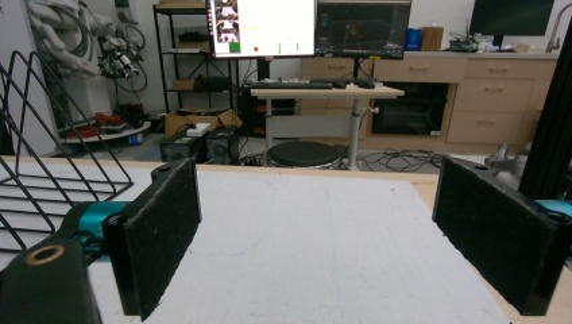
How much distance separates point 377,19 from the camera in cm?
170.3

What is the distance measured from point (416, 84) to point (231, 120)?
168.2cm

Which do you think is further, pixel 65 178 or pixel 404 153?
pixel 404 153

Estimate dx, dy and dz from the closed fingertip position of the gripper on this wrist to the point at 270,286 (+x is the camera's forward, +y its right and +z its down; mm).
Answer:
(127, -22, 96)

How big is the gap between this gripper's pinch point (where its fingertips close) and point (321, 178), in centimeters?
33.6

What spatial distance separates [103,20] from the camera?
2619 millimetres

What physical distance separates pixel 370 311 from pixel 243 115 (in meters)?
2.875

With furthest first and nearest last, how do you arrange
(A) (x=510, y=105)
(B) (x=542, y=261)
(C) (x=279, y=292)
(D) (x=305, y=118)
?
(A) (x=510, y=105)
(D) (x=305, y=118)
(C) (x=279, y=292)
(B) (x=542, y=261)

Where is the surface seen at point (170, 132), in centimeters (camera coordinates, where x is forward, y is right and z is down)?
(265.9, -104.9, -25.7)

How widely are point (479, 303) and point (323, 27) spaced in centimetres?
180.6

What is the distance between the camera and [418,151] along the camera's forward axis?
265.1cm

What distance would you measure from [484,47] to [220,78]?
7.868ft

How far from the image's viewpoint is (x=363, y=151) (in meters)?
2.665

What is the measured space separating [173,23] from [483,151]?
329.4 cm

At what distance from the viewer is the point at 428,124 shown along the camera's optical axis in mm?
2613

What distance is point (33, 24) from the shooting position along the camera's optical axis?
2009 mm

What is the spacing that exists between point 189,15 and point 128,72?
90.3 centimetres

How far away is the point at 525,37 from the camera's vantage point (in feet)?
8.510

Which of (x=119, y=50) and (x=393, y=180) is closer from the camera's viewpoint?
(x=393, y=180)

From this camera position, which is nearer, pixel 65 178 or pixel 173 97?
pixel 65 178

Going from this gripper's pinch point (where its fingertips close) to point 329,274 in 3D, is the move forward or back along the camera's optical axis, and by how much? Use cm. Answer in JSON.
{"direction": "forward", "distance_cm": 14.1}

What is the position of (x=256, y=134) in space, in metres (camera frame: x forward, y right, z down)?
(3.040, -0.302, -0.279)

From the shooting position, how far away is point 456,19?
105.47 inches

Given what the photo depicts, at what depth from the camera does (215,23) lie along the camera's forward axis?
1.648 metres

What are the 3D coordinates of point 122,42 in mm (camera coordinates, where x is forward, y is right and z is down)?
(2731, -1539, -1114)

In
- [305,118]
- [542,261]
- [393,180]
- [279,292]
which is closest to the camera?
[542,261]

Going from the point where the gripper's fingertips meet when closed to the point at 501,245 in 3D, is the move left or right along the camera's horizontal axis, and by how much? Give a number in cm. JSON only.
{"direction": "right", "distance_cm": 4.6}
